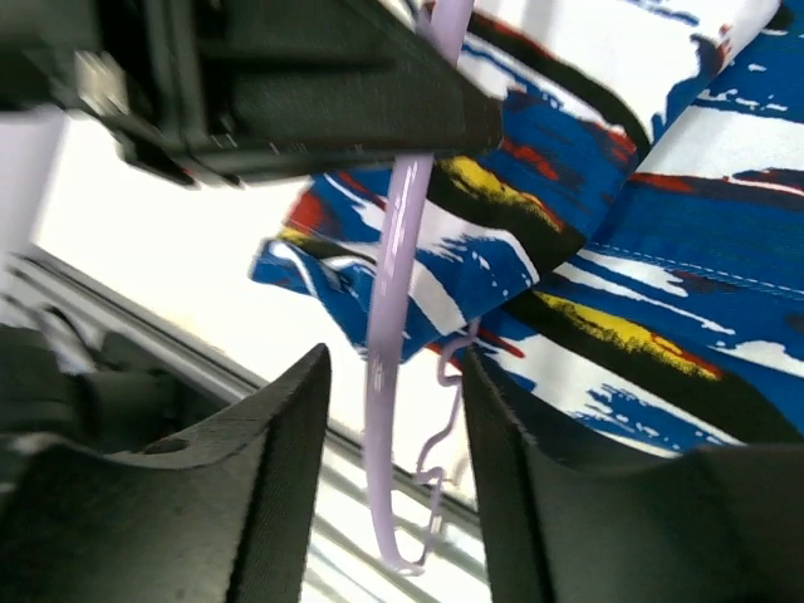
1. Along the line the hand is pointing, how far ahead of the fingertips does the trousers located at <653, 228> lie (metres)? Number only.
0.071
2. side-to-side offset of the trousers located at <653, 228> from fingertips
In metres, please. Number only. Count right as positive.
0.105
